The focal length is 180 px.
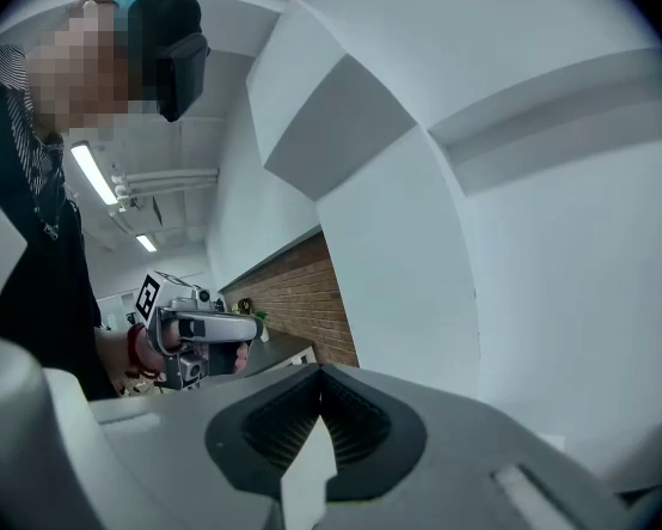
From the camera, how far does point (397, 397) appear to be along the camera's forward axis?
5.9cm

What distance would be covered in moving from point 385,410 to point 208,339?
0.199 m

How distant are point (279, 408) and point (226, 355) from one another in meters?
0.185

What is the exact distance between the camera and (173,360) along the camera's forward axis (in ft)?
0.553

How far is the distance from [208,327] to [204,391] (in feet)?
0.478

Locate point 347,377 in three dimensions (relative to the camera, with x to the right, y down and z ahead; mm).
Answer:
(8, 54, 78)

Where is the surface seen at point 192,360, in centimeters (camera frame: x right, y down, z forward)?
(-17.0, 11.5, 17.1)

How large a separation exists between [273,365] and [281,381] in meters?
0.895

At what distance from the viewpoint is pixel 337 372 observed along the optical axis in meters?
0.084

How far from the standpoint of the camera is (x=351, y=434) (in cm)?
6.4

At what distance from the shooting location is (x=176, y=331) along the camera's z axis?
0.172 meters

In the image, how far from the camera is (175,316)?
0.571 ft

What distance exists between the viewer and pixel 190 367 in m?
0.166

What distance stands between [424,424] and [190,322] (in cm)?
23.2

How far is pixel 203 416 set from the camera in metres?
0.039

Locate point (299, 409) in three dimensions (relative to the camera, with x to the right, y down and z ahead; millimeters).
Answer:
(-15, 71, 72)

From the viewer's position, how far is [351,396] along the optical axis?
2.65 inches
